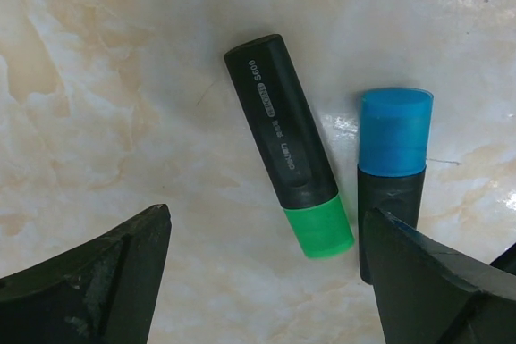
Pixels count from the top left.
Operator: Is the claim 'the blue-capped highlighter located at [393, 155] is not on the right side of the photo' correct?
(A) no (B) yes
Robot: (A)
Operator: Taking error as where the robot ended minus where it should be, in image x increasing rightward: if it should be at the blue-capped highlighter located at [393, 155] but ended at the green-capped highlighter located at [285, 146], is the error positive or negative?
(A) positive (B) negative
Robot: (B)
